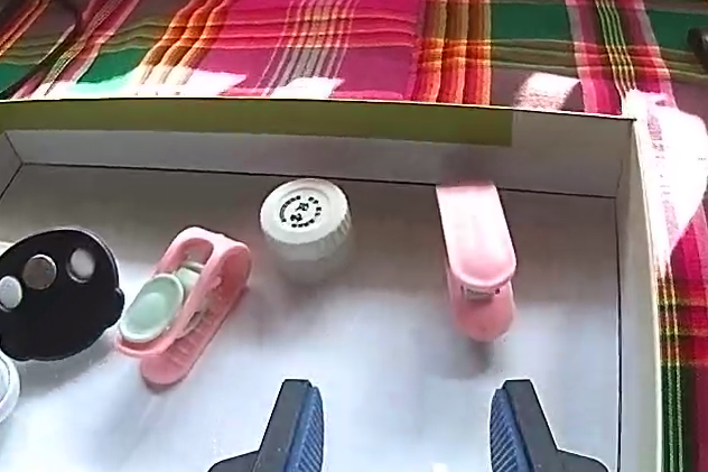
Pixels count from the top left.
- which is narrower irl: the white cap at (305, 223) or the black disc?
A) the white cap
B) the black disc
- A) the white cap
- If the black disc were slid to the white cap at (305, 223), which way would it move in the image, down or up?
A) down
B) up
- B) up
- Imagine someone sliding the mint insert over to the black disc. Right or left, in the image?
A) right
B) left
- B) left
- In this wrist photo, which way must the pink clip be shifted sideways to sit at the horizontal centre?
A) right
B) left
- B) left
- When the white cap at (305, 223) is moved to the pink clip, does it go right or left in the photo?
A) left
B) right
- B) right
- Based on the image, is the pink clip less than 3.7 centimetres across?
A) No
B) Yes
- B) Yes
